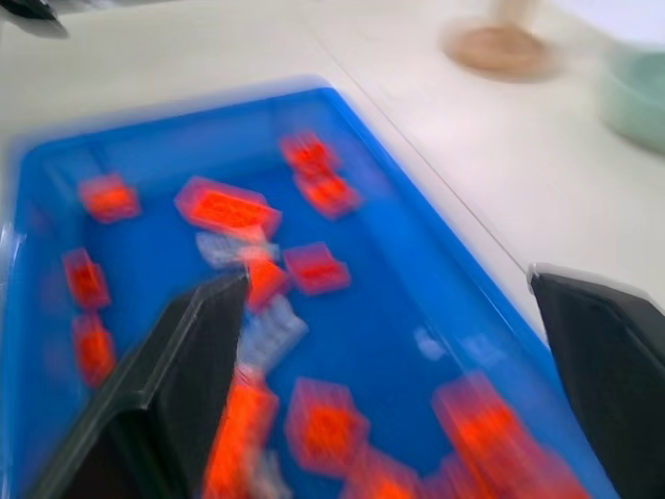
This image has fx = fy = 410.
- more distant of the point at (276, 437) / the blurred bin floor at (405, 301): the blurred bin floor at (405, 301)
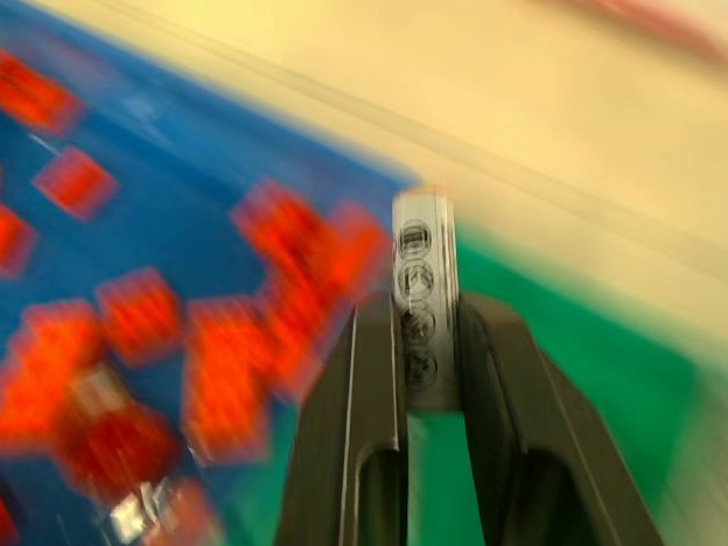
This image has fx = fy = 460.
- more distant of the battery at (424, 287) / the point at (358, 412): the battery at (424, 287)
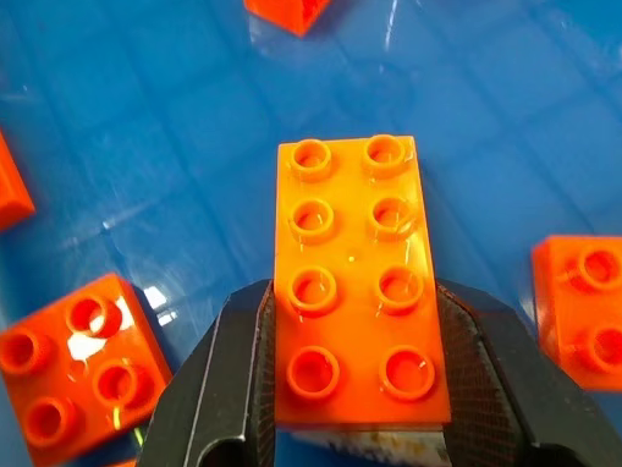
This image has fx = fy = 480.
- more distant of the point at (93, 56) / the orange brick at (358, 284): the point at (93, 56)
